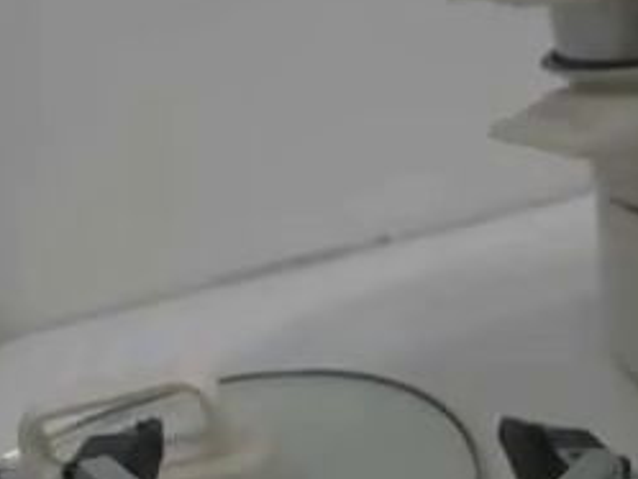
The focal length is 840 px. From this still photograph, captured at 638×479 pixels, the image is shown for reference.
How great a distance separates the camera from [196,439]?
352 mm

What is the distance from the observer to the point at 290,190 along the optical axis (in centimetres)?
71.6

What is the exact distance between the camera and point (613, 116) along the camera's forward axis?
294 mm

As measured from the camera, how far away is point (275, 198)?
2.355ft

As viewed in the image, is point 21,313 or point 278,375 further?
point 21,313

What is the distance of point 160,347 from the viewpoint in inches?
23.95

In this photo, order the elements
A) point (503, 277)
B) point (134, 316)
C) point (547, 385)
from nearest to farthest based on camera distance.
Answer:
point (547, 385), point (503, 277), point (134, 316)

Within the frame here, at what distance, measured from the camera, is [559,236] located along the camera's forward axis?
62.6cm

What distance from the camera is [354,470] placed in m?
0.371

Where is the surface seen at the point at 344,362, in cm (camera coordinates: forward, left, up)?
(50.0, -1.4, -7.3)

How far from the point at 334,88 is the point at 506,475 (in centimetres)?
42.3

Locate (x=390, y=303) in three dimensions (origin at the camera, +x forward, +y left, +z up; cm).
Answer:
(58.1, -4.8, -4.4)

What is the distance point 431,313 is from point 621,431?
0.649 ft

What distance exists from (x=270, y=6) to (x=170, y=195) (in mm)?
178

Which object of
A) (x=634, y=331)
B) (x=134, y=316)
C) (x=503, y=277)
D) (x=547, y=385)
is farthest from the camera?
(x=134, y=316)

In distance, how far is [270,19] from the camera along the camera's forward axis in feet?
2.239

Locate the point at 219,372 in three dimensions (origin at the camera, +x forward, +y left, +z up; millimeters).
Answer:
(535, 64, -85)

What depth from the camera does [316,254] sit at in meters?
0.730

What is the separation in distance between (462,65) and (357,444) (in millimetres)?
400

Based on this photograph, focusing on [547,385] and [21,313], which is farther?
[21,313]

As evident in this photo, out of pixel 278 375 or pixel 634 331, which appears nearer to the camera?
pixel 634 331

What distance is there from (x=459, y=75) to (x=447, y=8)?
0.055 meters

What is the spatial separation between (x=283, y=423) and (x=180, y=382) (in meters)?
0.101
